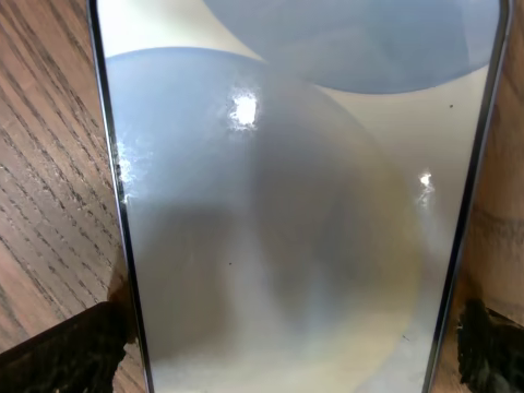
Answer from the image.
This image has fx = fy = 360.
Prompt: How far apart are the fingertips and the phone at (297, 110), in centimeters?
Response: 5.6 centimeters.

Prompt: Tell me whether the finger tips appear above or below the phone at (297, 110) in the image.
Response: Below.

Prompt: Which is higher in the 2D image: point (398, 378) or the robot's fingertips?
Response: The robot's fingertips.

